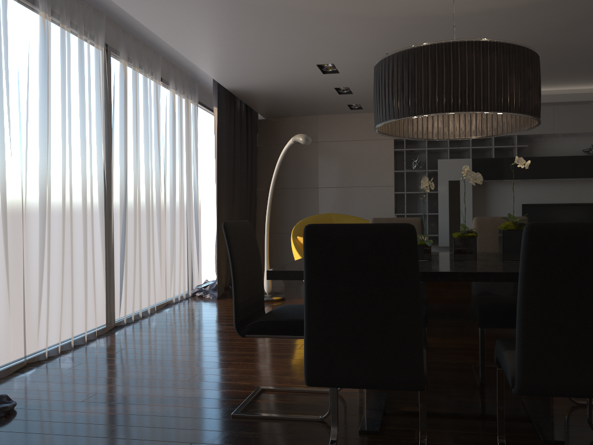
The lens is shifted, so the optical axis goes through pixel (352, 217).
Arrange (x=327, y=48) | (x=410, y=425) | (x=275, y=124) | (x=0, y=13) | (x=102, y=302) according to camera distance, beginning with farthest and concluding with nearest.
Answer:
(x=275, y=124) → (x=327, y=48) → (x=102, y=302) → (x=0, y=13) → (x=410, y=425)

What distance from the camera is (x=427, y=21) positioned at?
4.00m

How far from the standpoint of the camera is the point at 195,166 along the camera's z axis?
20.8 ft

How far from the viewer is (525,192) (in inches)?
302

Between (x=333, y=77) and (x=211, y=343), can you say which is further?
(x=333, y=77)

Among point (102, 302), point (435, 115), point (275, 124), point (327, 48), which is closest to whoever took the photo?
point (435, 115)

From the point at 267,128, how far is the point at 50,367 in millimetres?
5269

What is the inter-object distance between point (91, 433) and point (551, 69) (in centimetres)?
587

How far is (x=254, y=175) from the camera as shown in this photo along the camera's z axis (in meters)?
7.74

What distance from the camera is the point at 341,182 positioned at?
7708mm

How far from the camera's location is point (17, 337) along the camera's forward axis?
3255 millimetres

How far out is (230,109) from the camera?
22.0ft

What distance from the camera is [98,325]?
4201mm

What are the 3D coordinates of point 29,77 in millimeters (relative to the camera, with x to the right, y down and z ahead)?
(-2183, -946, 3442)

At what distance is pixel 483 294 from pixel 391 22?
249 centimetres

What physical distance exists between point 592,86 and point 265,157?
4.83 meters

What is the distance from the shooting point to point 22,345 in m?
3.30

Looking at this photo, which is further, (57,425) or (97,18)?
(97,18)

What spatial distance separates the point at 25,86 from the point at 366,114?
16.2 ft

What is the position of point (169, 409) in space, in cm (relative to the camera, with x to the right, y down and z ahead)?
(-94, 99, 261)

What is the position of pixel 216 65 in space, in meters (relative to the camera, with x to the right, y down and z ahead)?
(-1.37, -1.53, 5.13)

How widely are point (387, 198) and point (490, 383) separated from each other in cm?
526
